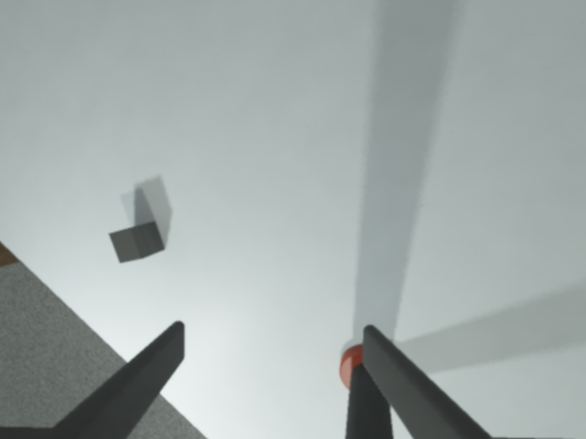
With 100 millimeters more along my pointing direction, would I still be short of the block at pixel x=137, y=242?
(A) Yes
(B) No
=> A
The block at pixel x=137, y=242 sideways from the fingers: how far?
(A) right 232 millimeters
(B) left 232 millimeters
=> B
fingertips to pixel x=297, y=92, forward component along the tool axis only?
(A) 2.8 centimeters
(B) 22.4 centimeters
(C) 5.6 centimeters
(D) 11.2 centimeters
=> B
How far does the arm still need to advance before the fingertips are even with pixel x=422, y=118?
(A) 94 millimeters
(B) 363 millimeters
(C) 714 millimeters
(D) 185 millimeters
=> D
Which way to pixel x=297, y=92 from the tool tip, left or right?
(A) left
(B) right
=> B
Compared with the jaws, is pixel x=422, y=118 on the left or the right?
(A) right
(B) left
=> A
